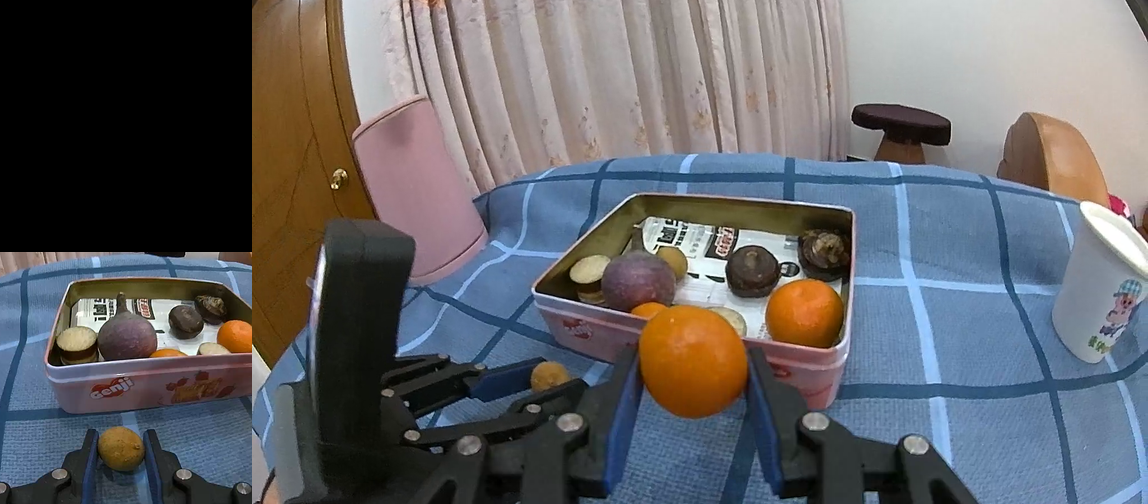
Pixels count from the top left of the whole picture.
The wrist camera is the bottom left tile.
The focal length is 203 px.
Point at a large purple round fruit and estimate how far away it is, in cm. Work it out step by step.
Pixel: (127, 339)
Edge pixels: (100, 355), (143, 316)
Size in pixels = √((143 - 100)² + (355 - 316)²) = 58 px
Physical size ≈ 4.5 cm
Distance = focal length · physical size / size in pixels = 203 · 4.5 / 58 = 15.8 cm
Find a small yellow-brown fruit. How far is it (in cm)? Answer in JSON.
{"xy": [121, 448], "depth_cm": 10.5}
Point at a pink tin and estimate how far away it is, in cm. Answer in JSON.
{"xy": [150, 387], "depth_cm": 13.8}
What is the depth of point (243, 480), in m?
0.11
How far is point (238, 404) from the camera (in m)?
0.15
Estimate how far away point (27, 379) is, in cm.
17.9
